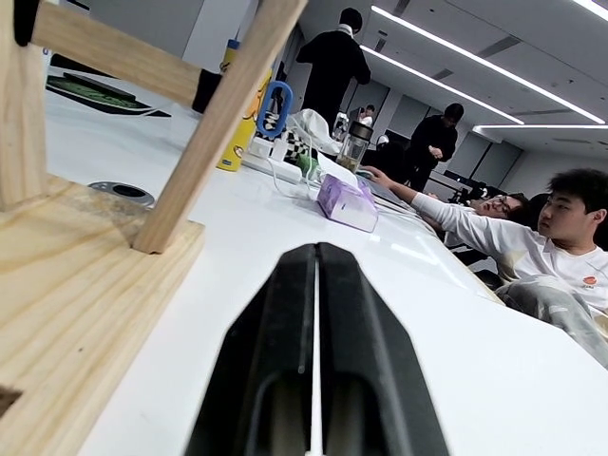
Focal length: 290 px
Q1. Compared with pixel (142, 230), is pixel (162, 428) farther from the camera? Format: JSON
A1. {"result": false}

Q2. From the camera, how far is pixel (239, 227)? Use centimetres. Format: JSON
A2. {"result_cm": 33.6}

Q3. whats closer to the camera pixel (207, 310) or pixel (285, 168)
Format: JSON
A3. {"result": "pixel (207, 310)"}

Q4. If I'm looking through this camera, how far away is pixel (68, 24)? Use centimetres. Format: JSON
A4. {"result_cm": 15.9}

